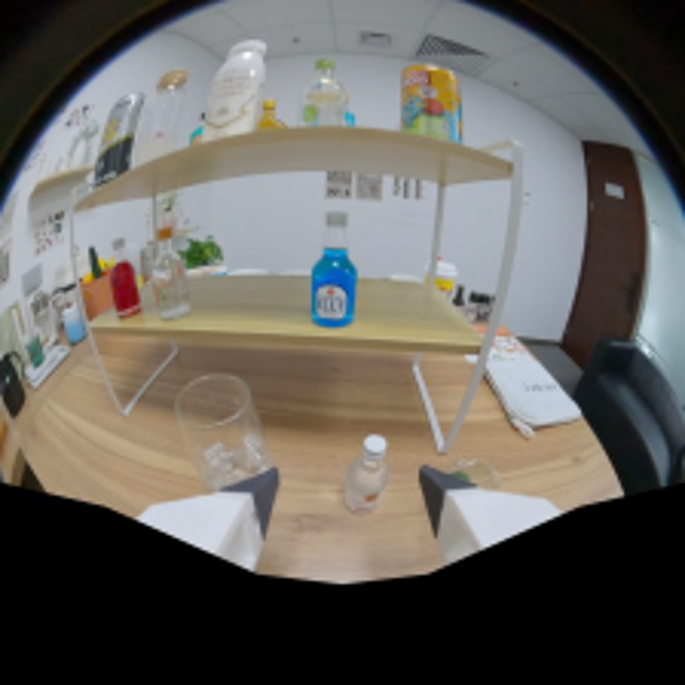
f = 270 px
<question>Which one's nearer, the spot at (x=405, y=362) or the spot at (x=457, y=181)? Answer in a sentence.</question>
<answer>The spot at (x=457, y=181) is nearer.</answer>
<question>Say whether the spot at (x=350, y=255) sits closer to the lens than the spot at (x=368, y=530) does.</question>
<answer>nope</answer>
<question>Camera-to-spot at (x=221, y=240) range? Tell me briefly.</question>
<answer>Roughly 189.3 cm from the viewpoint.</answer>
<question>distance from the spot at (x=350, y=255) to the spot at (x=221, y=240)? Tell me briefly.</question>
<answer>Looks like 105.2 cm.</answer>
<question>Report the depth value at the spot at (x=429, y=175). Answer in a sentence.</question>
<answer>That's 27.2 cm.</answer>
